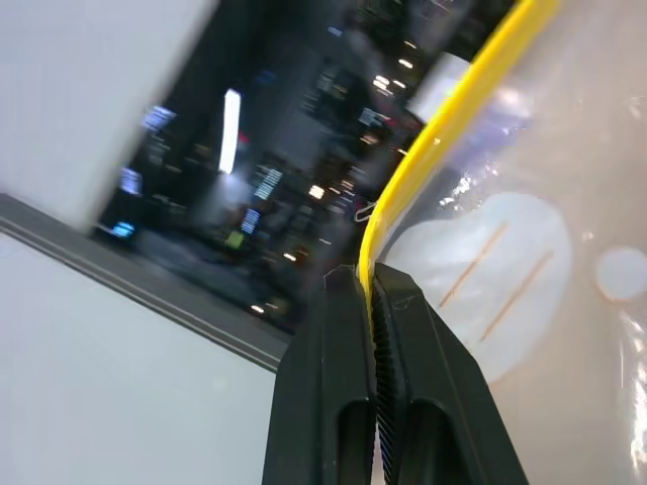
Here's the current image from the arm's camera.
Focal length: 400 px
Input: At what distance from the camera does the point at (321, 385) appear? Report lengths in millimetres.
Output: 63 millimetres.
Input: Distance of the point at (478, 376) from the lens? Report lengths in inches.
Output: 2.6 inches.
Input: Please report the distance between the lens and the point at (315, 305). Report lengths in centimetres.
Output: 7.6 centimetres.
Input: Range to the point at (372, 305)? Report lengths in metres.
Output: 0.083 metres.
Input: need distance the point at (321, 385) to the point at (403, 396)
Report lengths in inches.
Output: 0.5 inches.
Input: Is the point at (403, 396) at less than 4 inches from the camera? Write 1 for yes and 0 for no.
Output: 1
